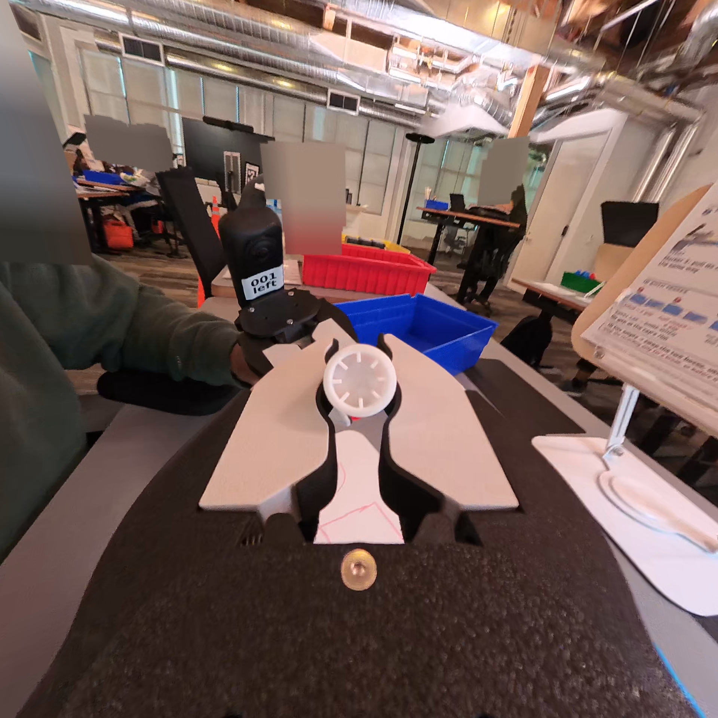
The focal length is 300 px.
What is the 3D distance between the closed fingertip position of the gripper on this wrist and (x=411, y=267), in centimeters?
83.4

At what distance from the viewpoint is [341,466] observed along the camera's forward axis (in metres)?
0.356

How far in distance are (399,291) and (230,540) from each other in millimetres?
962

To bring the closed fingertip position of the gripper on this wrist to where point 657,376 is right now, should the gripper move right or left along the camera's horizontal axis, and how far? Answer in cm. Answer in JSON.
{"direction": "right", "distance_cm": 32.3}

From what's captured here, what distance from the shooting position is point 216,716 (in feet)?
0.120

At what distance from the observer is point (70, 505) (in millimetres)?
268

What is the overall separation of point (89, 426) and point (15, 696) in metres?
0.326

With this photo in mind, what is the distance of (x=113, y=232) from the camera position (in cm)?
359.2

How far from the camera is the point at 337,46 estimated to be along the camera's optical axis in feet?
13.856

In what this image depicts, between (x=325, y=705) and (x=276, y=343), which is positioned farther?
(x=276, y=343)

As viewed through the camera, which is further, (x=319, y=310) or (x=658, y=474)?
(x=658, y=474)

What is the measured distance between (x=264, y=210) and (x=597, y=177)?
18.857 feet

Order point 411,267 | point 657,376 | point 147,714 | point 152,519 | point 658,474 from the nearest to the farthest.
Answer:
point 147,714 → point 152,519 → point 657,376 → point 658,474 → point 411,267

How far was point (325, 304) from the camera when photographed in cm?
28.4

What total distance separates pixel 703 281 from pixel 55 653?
63.2cm

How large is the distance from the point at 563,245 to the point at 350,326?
5670mm

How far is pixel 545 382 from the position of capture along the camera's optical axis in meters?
0.649

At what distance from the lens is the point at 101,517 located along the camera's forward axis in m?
0.264

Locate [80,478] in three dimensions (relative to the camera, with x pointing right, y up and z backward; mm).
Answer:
(-269, -115, -291)

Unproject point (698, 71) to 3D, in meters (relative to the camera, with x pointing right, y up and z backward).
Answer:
(3.728, 3.153, -3.309)

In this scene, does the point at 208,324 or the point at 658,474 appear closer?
the point at 208,324

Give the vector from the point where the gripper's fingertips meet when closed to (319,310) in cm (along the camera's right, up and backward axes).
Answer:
(-3.6, 3.6, -13.1)

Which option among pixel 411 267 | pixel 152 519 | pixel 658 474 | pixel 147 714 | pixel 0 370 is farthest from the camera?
pixel 411 267

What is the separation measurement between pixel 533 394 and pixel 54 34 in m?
7.660

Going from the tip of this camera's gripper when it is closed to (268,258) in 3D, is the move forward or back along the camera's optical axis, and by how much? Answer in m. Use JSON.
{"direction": "forward", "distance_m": 0.105}

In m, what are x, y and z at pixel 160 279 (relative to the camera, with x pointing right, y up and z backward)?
(-2.069, 0.833, -3.142)

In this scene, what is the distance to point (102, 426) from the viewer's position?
0.428 meters
